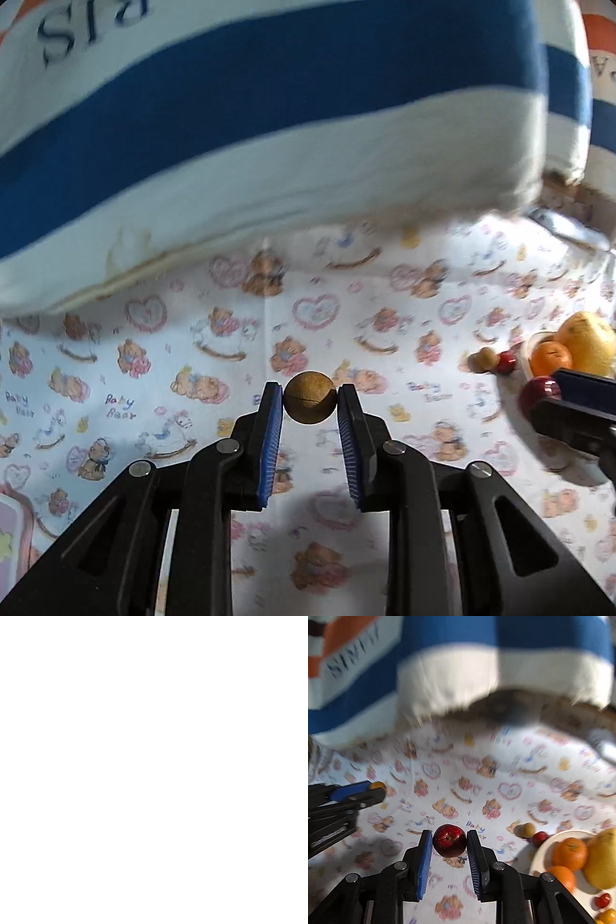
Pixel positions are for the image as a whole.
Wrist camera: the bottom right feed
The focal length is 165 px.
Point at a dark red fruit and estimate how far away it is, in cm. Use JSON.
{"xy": [450, 841], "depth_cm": 12.0}
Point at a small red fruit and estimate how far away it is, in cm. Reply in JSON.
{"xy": [540, 838], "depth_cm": 20.6}
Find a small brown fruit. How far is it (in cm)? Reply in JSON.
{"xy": [527, 830], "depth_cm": 22.1}
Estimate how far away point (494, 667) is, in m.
0.117
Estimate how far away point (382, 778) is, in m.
0.327
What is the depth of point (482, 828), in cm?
24.6
